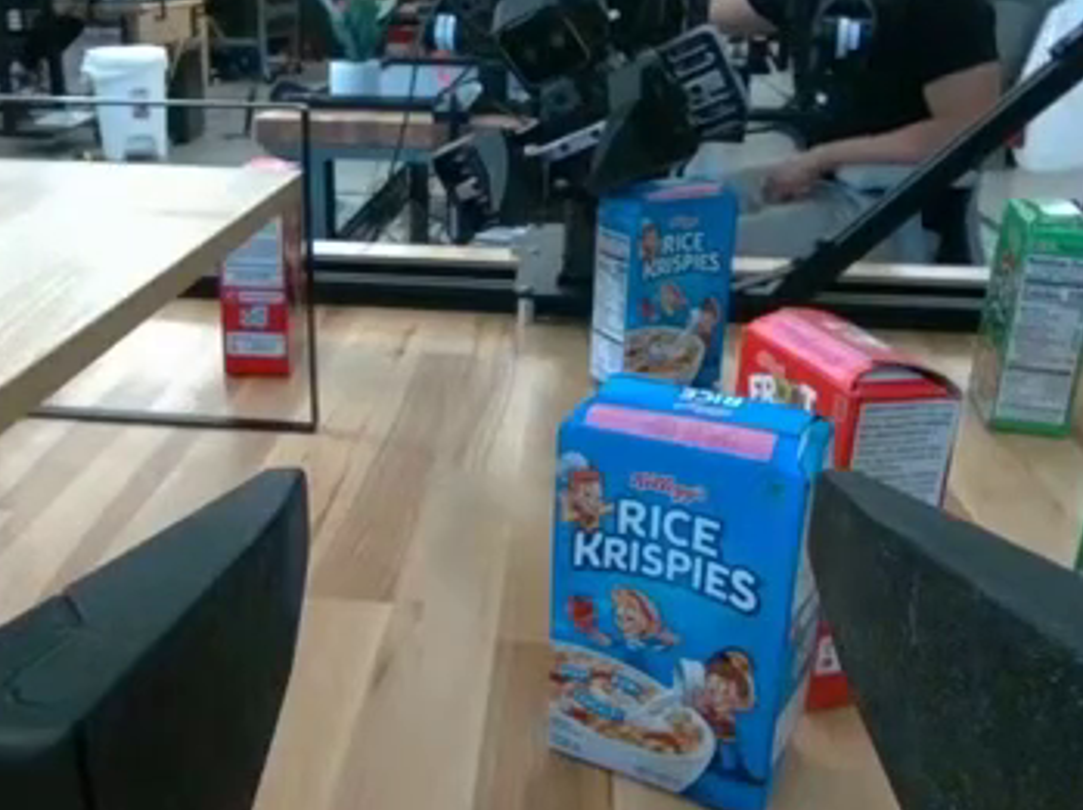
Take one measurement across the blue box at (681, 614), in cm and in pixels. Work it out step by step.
Physical size ~ 12.9 cm
Edges: (669, 790), (698, 391)
Size in the image = sqrt((698 - 669)**2 + (790 - 391)**2) = 400 px
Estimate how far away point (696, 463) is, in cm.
27.9
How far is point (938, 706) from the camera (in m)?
0.08
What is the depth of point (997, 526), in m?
0.48
